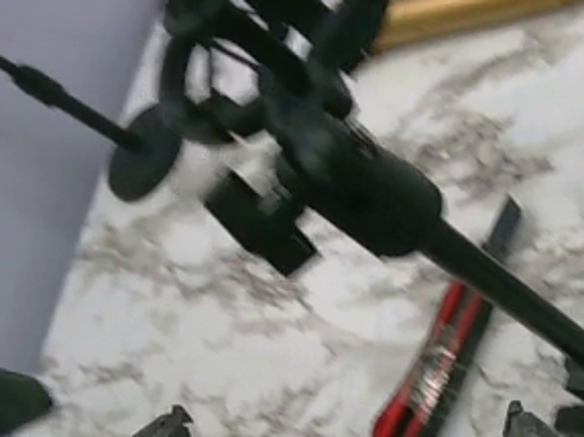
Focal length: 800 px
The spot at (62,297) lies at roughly 85.0 centimeters from the camera.
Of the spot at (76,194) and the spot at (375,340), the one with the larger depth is the spot at (76,194).
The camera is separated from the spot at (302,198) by 17.2 centimeters.
